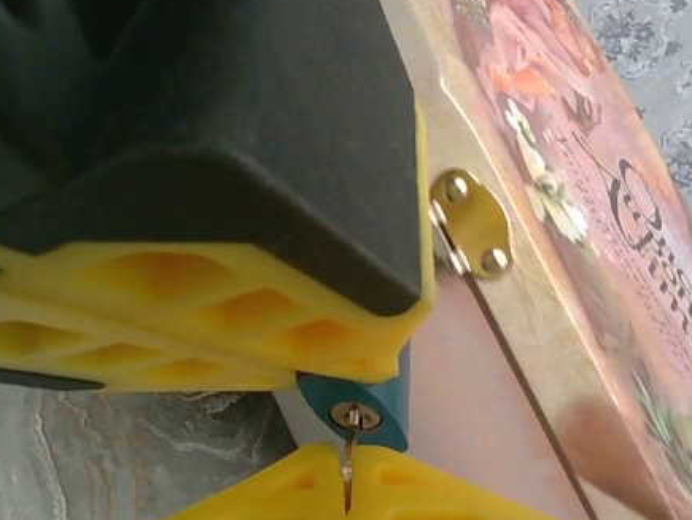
Measured from the camera, the spot at [209, 512] is 7 cm away.
Relative to the spot at [40, 377], the spot at [500, 100] is further back by 7 cm.
Of the spot at [164, 454] and the key located at [347, 463], nearest the camera position is the key located at [347, 463].
The estimated depth of the spot at [206, 426] from the camera is 17 cm.
The estimated depth of the spot at [498, 455] from the camera is 12 cm.
The distance between the lens and the spot at [404, 115] is 7 cm.
distance from the spot at [404, 115] to the key located at [347, 463] is roughly 5 cm
